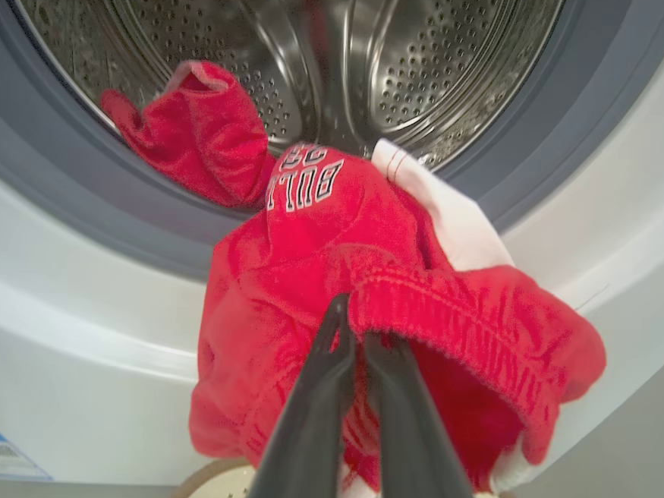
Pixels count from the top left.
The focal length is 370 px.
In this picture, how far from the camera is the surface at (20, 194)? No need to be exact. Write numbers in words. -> Twenty-one centimetres
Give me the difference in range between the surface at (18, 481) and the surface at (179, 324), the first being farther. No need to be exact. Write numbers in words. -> Nine centimetres
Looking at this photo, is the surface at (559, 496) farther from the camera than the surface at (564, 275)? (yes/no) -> Yes
